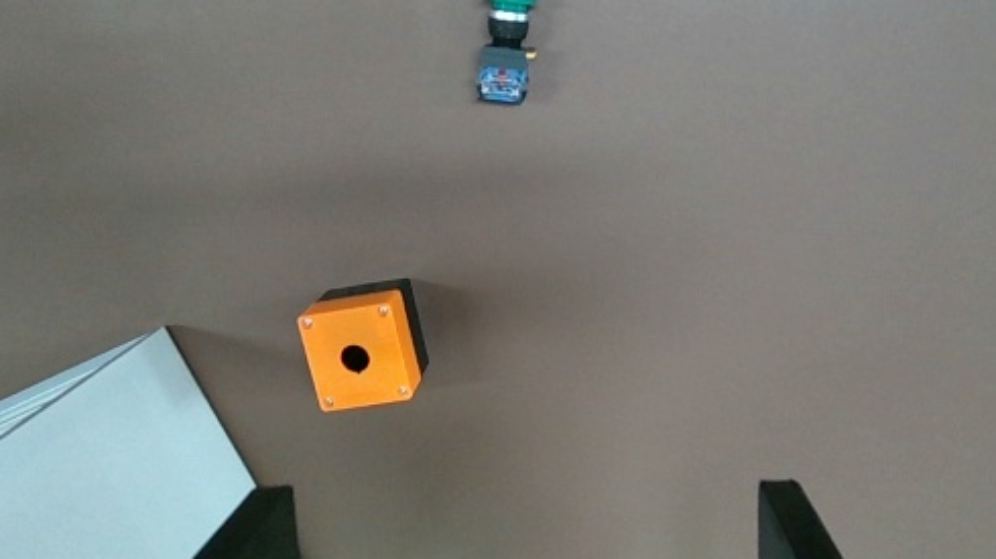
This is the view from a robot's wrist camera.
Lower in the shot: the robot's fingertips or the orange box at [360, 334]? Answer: The robot's fingertips are lower in the shot.
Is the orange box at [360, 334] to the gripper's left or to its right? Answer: Easy: left.
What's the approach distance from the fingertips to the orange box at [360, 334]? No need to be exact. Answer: 0.41 m or so.
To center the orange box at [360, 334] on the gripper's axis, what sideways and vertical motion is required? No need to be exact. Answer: Go 0.15 m to the left and 0.08 m down.
